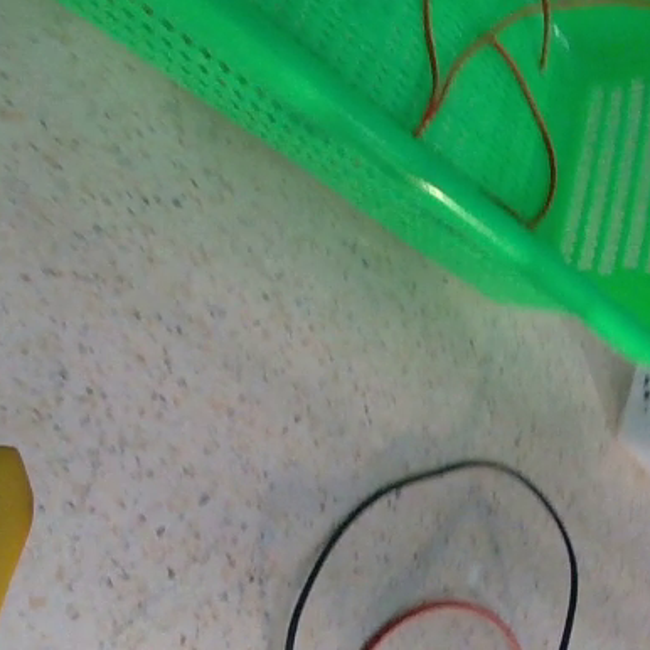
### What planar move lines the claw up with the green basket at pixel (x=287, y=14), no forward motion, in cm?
Translate 3 centimetres to the left and 3 centimetres up.

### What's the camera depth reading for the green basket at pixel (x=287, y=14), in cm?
About 30 centimetres.

